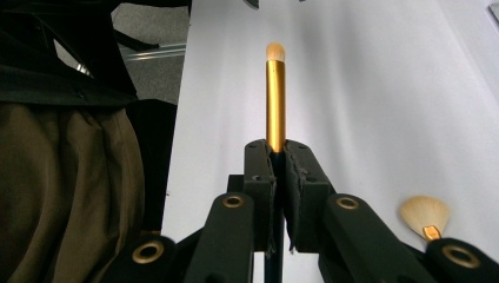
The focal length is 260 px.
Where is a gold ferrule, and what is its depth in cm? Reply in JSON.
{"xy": [275, 86], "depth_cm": 8.8}
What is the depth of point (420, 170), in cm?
18.7
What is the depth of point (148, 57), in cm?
120.2
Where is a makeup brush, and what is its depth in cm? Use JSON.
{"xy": [425, 212], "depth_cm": 16.5}
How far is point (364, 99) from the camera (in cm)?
22.3
